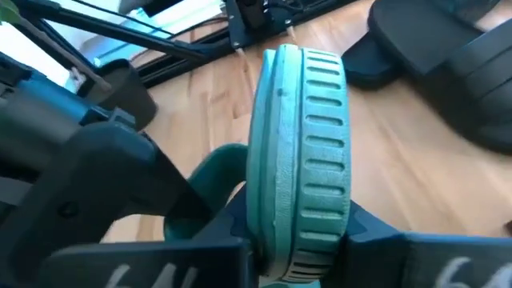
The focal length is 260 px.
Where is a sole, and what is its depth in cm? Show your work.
Position in the image: (300, 200)
Opposite edges: (247, 162), (350, 165)
Size in the image = sqrt((350 - 247)^2 + (165 - 162)^2) = 103 px
True size ≈ 2.6 cm
Depth = focal length * true size / size in the image = 260 * 2.6 / 103 = 6.6 cm
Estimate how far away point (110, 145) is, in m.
0.086
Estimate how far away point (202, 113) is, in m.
0.464
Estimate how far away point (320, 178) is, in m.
0.062
